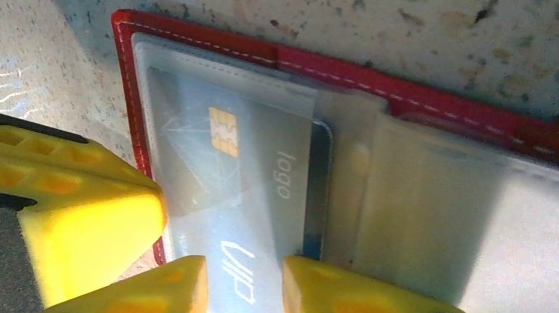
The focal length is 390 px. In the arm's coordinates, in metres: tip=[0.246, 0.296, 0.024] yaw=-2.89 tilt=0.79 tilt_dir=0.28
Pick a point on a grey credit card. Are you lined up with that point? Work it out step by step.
Grey credit card: pixel (238, 176)
Spot straight below the gripper: (268, 257)
Error right in the image ≈ -0.008 m
Error up in the image ≈ 0.021 m
Image right, in the arm's axes = (cos(yaw), sin(yaw)) = (cos(-2.89), sin(-2.89)) = (-0.969, -0.249)
Image up, in the arm's axes = (-sin(yaw), cos(yaw)) = (0.249, -0.969)
Move = error right × image right + error up × image up = -0.008 × (-0.969, -0.249) + 0.021 × (0.249, -0.969) = (0.013, -0.018) m
Target = tip + move = (0.246, 0.296) + (0.013, -0.018) = (0.259, 0.278) m
Length of the move = √(0.013² + (-0.018)²) = 0.022 m
Lined up (within 0.02 m)? 0.022 ≥ 0.02, so no
